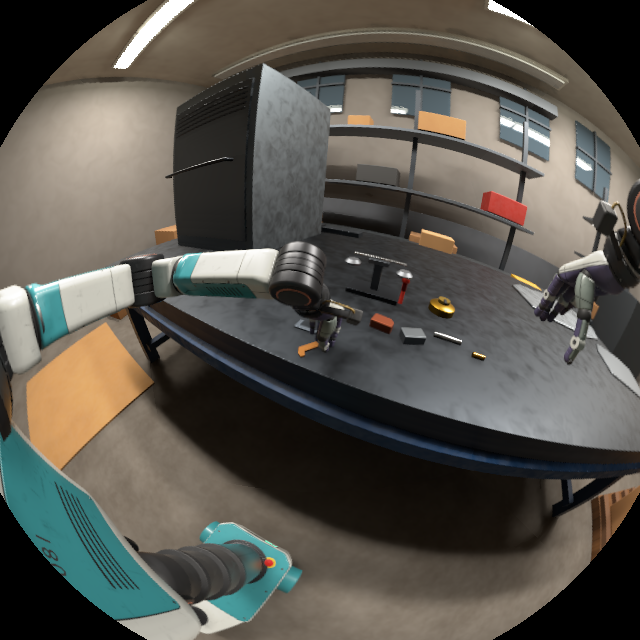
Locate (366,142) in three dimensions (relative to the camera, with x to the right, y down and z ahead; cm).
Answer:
(73.0, -278.7, 259.5)

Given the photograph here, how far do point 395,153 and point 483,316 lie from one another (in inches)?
124.14

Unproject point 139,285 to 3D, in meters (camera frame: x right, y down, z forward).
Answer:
(-0.319, -0.061, 0.292)

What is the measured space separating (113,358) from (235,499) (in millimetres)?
1661

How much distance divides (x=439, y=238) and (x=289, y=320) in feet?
6.375

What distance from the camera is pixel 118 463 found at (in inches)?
27.43

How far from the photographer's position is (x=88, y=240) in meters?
2.067

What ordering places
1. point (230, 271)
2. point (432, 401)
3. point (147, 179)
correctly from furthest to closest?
point (147, 179) → point (432, 401) → point (230, 271)

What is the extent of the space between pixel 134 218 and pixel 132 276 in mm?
4511

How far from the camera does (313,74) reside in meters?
1.977

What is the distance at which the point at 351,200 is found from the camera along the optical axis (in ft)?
10.310

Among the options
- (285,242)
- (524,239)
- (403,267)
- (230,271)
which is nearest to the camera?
(230,271)

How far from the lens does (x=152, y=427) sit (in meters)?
0.981

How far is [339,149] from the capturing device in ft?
9.254

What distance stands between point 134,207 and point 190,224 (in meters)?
3.568

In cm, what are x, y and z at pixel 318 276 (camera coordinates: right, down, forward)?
(-0.2, -5.5, 27.6)

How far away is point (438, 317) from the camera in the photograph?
649mm

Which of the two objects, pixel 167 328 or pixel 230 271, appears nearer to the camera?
pixel 230 271

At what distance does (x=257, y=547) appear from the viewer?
46.0cm

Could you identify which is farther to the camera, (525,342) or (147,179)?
(147,179)

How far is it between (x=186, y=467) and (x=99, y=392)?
1053 mm

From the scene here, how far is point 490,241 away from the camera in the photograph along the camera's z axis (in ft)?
8.036

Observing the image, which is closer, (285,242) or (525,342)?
(525,342)
